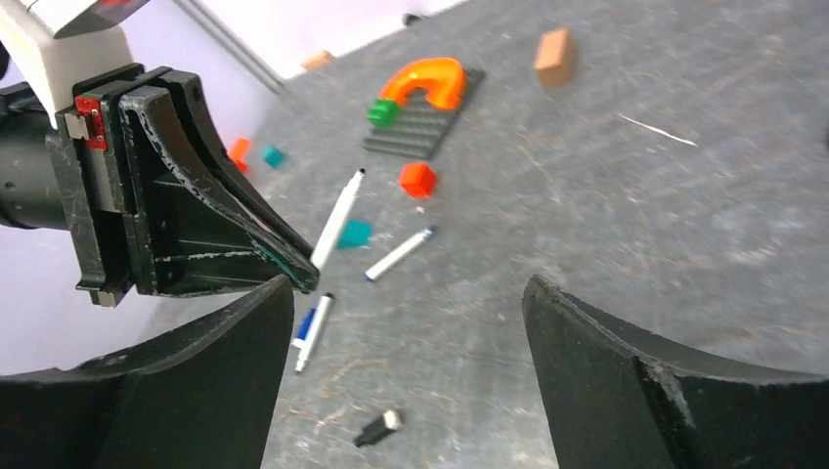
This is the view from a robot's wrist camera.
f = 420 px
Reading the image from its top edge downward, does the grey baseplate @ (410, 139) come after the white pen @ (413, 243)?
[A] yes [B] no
[B] no
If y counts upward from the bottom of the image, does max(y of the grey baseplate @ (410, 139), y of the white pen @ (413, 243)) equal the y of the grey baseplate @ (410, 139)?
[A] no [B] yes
[B] yes
